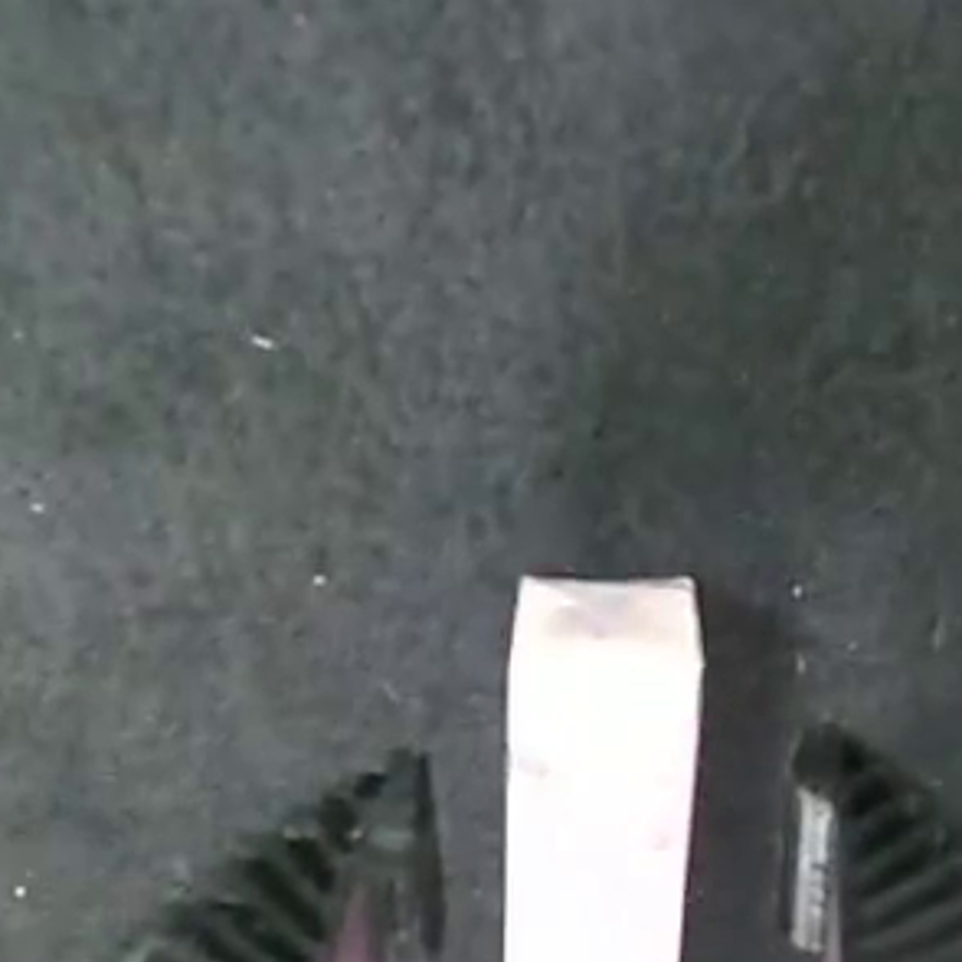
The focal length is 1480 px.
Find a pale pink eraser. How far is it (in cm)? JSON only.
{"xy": [610, 662], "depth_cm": 12.0}
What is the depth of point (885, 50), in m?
0.111
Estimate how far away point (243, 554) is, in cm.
13.6
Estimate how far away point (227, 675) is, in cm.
14.3
